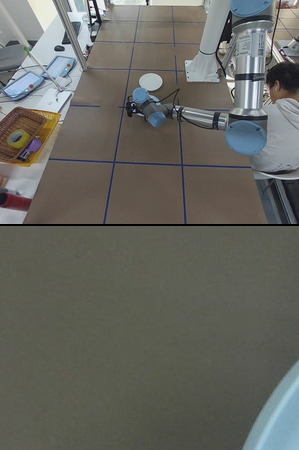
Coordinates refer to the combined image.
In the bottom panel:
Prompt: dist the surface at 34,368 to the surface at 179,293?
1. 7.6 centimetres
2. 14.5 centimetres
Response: 1

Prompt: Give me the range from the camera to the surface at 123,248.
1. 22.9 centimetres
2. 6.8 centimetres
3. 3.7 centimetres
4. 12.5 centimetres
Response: 1

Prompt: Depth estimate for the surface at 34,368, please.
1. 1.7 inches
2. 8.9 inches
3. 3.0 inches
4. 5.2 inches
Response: 2

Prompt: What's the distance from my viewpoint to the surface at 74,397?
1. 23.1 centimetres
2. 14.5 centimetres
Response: 1

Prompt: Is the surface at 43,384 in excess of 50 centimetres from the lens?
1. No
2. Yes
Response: 1

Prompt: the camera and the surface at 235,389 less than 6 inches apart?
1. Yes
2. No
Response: 2

